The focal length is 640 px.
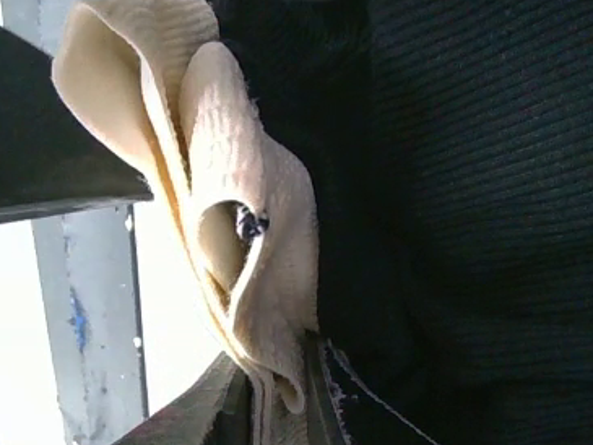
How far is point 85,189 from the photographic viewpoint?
0.407ft

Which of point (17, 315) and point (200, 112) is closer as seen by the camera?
point (200, 112)

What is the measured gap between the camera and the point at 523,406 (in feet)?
0.36

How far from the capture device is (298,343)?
124mm

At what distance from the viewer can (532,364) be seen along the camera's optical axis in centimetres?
10.7

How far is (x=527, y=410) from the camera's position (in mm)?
109

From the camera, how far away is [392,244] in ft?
0.41

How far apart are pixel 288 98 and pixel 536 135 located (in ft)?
0.18

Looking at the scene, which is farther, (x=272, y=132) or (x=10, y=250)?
(x=10, y=250)

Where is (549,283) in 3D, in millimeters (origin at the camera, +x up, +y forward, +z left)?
(-10, 102, -41)

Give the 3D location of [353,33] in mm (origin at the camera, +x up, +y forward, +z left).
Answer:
(35, 121, -11)

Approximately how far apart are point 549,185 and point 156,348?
7.70 inches

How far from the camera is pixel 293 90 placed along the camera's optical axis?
0.13 metres

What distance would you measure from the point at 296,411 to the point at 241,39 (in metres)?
0.08

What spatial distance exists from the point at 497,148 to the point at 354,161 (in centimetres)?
3.3

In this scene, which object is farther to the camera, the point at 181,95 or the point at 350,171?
the point at 350,171

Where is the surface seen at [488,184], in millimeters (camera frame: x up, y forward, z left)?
(6, 103, -31)

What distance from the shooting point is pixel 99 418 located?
12.87 inches

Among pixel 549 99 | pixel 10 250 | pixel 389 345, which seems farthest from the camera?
pixel 10 250

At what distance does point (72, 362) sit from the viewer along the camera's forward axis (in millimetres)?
341

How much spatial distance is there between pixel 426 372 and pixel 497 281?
2.7 cm

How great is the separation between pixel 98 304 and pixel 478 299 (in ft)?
0.72

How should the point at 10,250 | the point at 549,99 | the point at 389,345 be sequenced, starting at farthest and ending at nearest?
the point at 10,250 → the point at 389,345 → the point at 549,99
